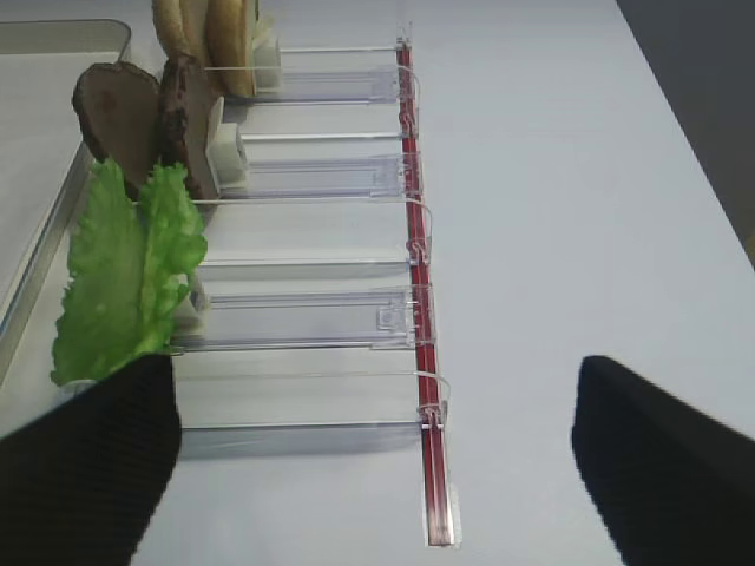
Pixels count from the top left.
### Which is in closer range of the fingertips, the red strip @ <413, 236> or the lettuce @ <124, 277>?
The lettuce.

